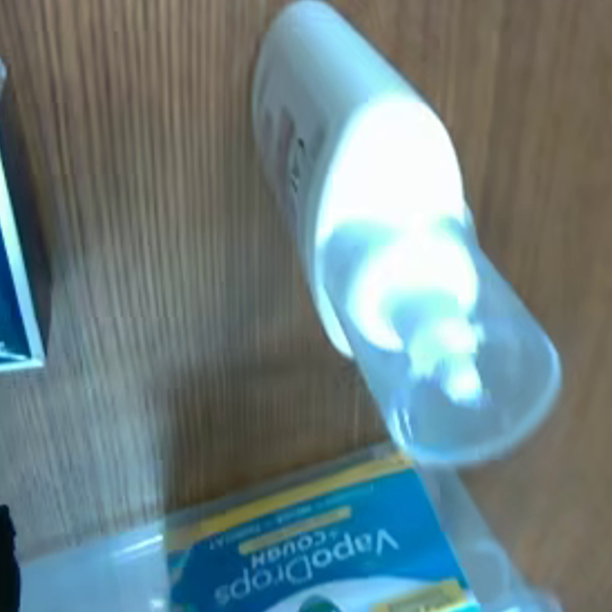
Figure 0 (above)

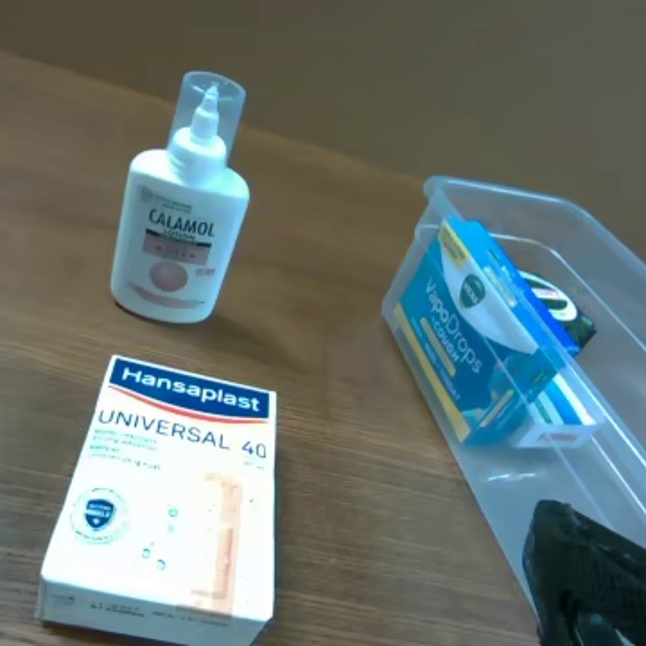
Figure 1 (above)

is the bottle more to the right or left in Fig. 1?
left
